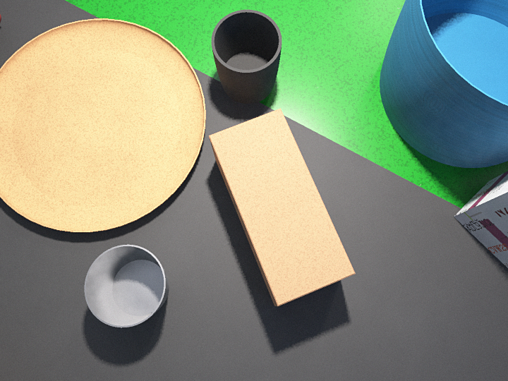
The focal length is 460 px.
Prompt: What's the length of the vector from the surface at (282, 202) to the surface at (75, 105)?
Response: 24 cm

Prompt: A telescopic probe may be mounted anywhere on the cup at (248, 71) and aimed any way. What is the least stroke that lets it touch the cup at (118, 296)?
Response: 17 cm

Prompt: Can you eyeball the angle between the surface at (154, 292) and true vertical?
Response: 90°

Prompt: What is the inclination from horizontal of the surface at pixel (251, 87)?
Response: 88°

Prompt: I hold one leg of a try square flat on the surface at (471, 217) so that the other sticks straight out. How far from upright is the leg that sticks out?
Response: 90°

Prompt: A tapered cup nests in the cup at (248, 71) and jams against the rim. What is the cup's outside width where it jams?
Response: 6 cm

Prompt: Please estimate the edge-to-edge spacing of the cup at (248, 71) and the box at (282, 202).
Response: 4 cm

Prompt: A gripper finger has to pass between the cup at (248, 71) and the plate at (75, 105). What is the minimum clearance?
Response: 2 cm

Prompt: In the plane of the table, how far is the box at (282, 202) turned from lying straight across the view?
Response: 68°

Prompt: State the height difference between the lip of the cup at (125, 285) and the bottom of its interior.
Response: 5 cm

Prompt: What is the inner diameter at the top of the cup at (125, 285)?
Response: 6 cm

